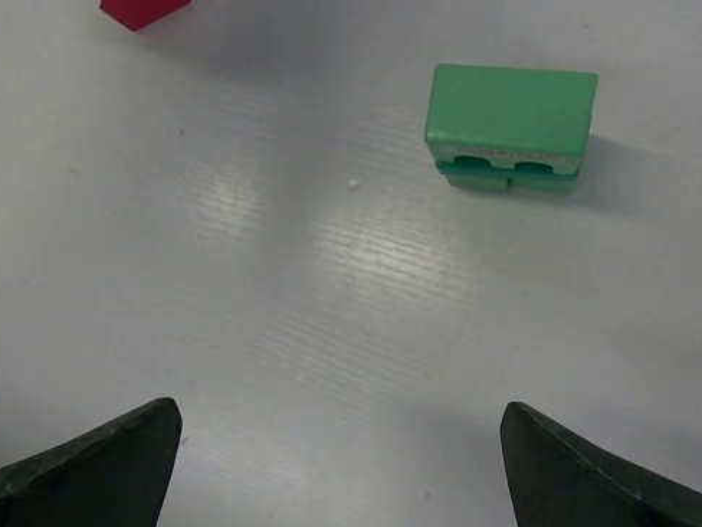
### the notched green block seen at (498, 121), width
~0.06 m.

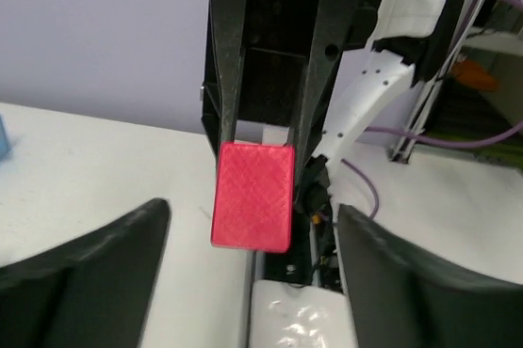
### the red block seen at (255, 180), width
~0.03 m.

